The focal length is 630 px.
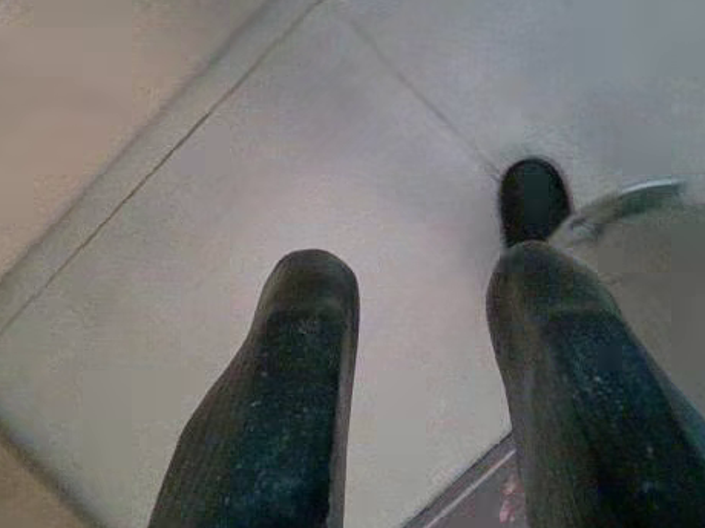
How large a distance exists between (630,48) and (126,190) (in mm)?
521

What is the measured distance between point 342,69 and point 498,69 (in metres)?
0.153

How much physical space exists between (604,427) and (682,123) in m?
0.622

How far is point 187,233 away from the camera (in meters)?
0.646

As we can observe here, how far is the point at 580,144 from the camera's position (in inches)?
23.46

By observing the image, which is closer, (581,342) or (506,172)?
(581,342)

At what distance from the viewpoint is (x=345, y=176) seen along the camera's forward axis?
620 millimetres

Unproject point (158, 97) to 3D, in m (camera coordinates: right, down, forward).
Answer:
(-0.189, -0.164, 0.612)

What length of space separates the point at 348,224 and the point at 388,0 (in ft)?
0.728

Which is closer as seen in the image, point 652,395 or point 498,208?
point 652,395

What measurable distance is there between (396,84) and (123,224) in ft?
1.029

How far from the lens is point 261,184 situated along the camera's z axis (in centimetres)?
63.0

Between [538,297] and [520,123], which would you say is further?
[520,123]

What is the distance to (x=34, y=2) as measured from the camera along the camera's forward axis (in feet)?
1.213

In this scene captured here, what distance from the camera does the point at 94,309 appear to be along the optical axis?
2.194 feet

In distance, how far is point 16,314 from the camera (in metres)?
0.676

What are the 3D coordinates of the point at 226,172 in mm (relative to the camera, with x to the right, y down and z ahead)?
(-127, -93, 632)

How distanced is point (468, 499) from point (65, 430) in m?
0.433

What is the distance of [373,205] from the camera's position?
2.035ft

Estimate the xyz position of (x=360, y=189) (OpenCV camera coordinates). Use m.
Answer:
(0.009, -0.075, 0.620)

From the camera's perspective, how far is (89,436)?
681 millimetres
